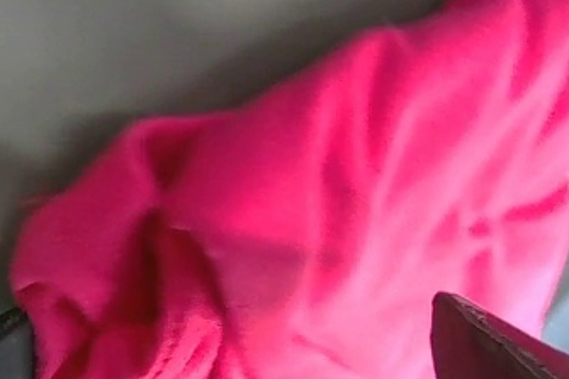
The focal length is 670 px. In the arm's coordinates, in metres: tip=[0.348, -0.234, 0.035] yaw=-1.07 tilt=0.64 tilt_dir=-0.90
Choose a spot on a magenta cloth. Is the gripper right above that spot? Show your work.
Magenta cloth: pixel (230, 284)
Where the gripper would land: (237, 312)
Error right in the picture ≈ -0.006 m
Error up in the picture ≈ 0.019 m
Picture right, in the arm's axes = (cos(yaw), sin(yaw)) = (cos(-1.07), sin(-1.07)) = (0.480, -0.877)
Picture up, in the arm's axes = (-sin(yaw), cos(yaw)) = (0.877, 0.480)
Move = error right × picture right + error up × picture up = -0.006 × (0.480, -0.877) + 0.019 × (0.877, 0.480) = (0.014, 0.014) m
New position = tip + move = (0.348, -0.234) + (0.014, 0.014) = (0.362, -0.220) m
Length of the move = √(0.014² + 0.014²) = 0.01980 m
Lined up (within 0.02 m)? 0.01980 < 0.02, so yes
